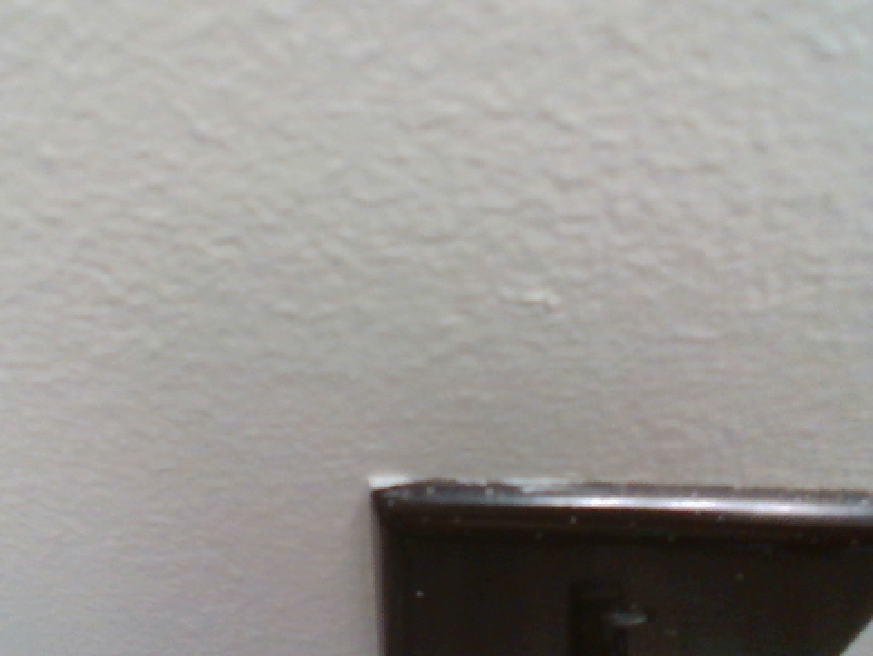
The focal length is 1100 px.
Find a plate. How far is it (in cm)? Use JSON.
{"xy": [513, 638], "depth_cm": 16.1}
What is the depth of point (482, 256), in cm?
10.0
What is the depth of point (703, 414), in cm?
11.9
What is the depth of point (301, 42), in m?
0.081
